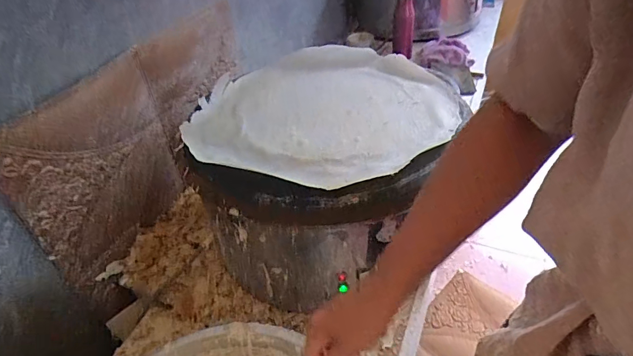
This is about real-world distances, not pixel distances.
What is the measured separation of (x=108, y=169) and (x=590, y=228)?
798mm

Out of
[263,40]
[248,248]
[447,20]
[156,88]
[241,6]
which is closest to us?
[248,248]

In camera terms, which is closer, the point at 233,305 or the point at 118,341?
the point at 233,305

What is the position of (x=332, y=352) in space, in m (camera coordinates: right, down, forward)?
(0.017, 0.179, 0.420)

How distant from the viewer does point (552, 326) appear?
0.42 m

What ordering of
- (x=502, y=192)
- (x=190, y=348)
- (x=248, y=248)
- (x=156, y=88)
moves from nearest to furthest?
(x=502, y=192) < (x=190, y=348) < (x=248, y=248) < (x=156, y=88)

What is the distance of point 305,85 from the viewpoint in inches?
32.21

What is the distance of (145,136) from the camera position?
0.88 m

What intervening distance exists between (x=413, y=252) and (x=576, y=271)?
13.7 centimetres

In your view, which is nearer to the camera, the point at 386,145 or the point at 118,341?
the point at 386,145

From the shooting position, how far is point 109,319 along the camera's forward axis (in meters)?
0.88

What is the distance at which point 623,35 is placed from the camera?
22.5 cm

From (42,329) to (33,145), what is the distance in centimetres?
35.4

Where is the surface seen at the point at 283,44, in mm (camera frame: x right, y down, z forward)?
(-115, -470, 1442)

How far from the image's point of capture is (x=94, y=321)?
0.85 metres

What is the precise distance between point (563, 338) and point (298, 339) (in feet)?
1.14

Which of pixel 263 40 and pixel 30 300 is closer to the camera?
pixel 30 300

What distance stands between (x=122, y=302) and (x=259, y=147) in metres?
0.51

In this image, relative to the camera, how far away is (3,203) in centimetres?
65.0

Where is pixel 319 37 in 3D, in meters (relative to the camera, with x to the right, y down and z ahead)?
(0.013, -0.532, 1.552)

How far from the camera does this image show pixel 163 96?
2.926 ft

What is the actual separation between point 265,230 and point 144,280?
36.0 centimetres

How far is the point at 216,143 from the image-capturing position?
0.72 m
